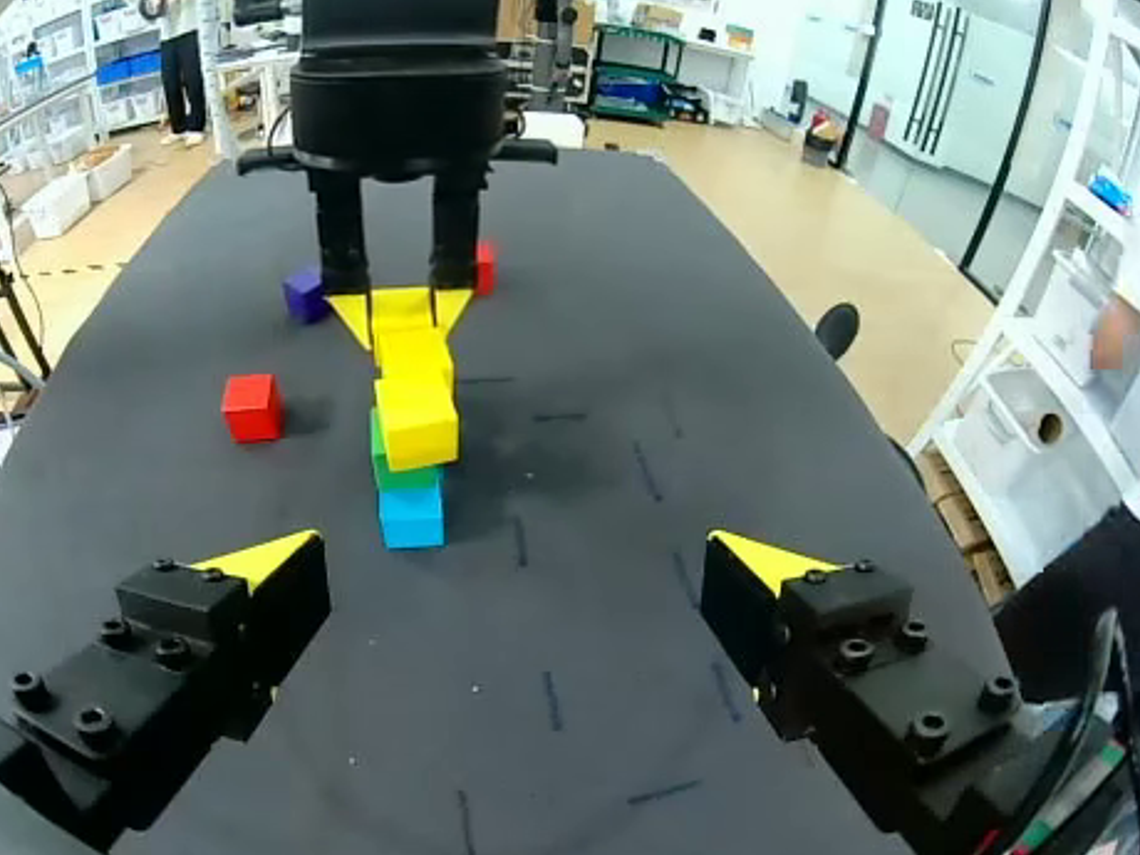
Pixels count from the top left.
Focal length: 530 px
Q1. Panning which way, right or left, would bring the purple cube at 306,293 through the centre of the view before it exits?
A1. Left.

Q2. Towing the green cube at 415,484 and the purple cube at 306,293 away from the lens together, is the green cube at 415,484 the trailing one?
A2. Yes.

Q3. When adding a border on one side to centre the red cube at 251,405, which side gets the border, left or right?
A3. Left.

